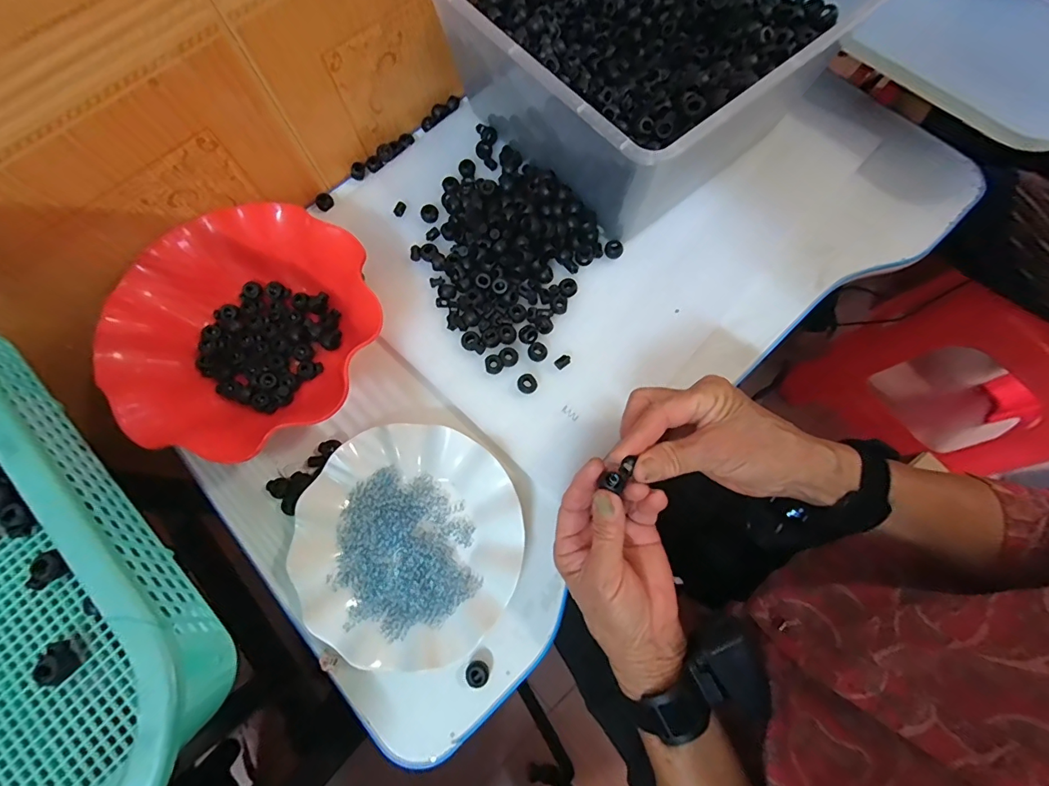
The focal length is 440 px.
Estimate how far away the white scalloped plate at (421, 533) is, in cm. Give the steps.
Opposite edges: (405, 424), (405, 672)
Physical size ≈ 20.3 cm
Size in pixels = 672 - 424 = 248 px
Depth = focal length * physical size / size in pixels = 440 * 20.3 / 248 = 36.0 cm
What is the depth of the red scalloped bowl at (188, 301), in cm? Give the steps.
Opposite edges: (94, 332), (381, 332)
Physical size ≈ 25.3 cm
Size in pixels = 381 - 94 = 287 px
Depth = focal length * physical size / size in pixels = 440 * 25.3 / 287 = 38.8 cm
